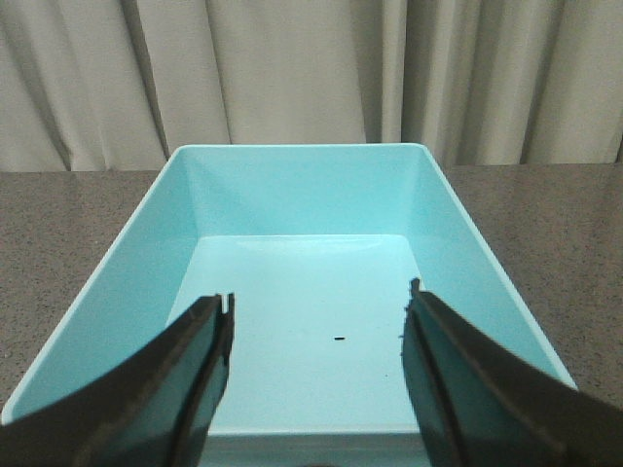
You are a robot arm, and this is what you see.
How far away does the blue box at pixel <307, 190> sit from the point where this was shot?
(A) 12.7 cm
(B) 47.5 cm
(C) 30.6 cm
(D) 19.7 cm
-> (B)
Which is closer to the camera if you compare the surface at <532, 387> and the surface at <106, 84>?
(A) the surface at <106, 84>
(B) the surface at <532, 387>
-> (B)
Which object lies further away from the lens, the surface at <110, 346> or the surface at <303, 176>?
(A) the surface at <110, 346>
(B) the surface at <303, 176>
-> (B)
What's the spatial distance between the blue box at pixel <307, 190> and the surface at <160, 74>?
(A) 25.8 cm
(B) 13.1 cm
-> (A)
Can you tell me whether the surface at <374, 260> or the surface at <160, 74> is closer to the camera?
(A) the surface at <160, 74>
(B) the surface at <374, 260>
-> (B)
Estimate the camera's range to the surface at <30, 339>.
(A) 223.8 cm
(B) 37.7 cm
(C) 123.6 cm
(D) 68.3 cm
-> (B)
